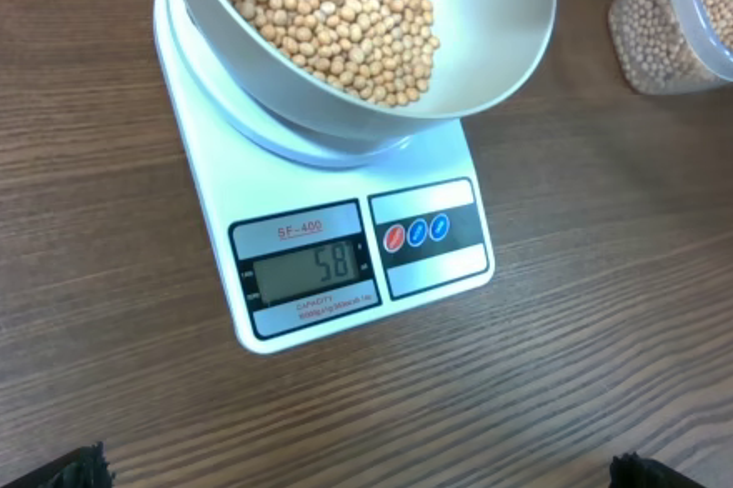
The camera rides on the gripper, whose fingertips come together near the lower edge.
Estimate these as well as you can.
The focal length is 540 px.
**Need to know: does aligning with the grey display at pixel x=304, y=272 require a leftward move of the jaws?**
yes

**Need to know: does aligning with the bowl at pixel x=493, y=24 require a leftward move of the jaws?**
no

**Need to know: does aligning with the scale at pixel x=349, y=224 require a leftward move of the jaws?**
yes

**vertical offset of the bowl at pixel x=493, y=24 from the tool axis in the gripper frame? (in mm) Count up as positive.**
73

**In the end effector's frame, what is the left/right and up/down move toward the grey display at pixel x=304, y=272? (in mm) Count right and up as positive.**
[-34, -35]

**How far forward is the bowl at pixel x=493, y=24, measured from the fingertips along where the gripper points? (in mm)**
221

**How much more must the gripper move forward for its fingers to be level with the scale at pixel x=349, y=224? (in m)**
0.186

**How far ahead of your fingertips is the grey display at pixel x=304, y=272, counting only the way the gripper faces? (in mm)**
165

